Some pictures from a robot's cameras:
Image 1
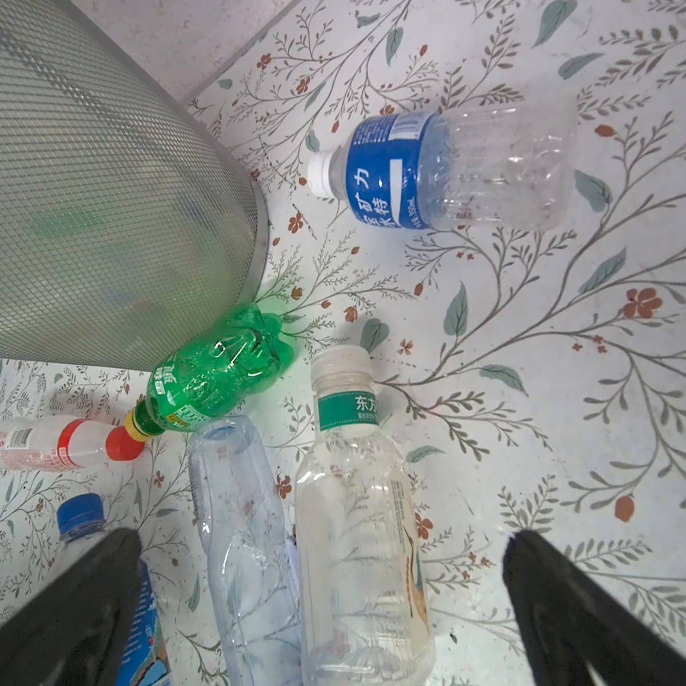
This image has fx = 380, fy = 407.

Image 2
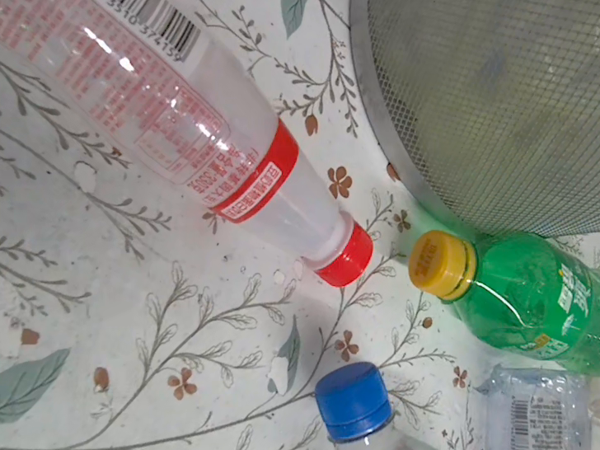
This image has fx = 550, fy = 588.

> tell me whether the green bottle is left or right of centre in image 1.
Left
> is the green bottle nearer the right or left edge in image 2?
Right
